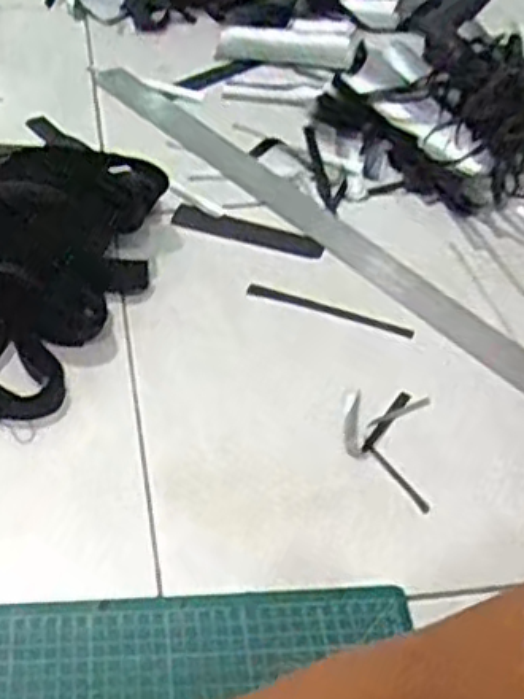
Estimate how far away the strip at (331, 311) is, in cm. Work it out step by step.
Endpoints: (247, 288), (414, 333)
Physical span ≈ 14.7 cm
Apparent span = √((414 − 247)² + (333 − 288)²) = 173 px
Focal length ≈ 880 px
Distance = focal length × physical span ÷ apparent span = 880 × 14.7 ÷ 173 = 74.8 cm
